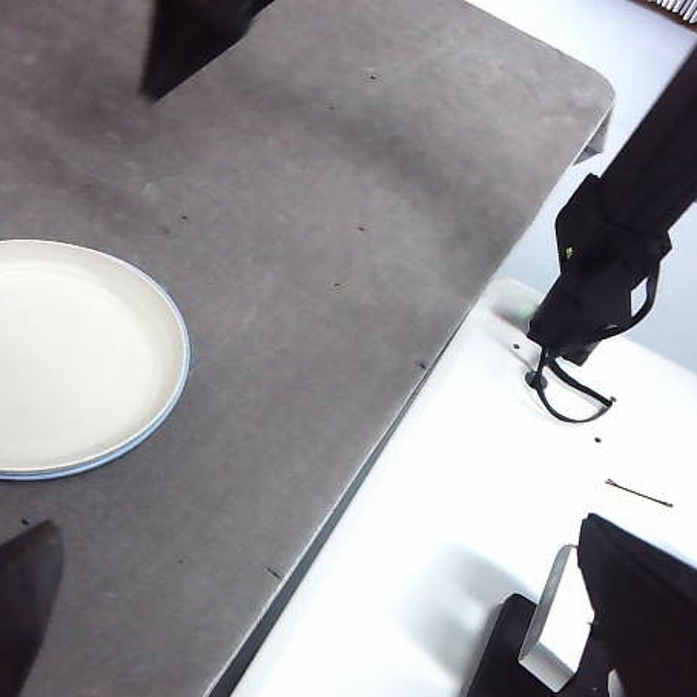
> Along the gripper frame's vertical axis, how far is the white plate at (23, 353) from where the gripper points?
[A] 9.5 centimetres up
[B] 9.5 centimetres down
B
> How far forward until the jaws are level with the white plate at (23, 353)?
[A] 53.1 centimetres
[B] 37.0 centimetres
B
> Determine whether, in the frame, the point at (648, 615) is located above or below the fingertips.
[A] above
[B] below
B
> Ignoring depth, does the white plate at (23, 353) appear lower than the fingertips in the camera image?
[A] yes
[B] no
B
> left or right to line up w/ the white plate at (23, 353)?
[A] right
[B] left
B
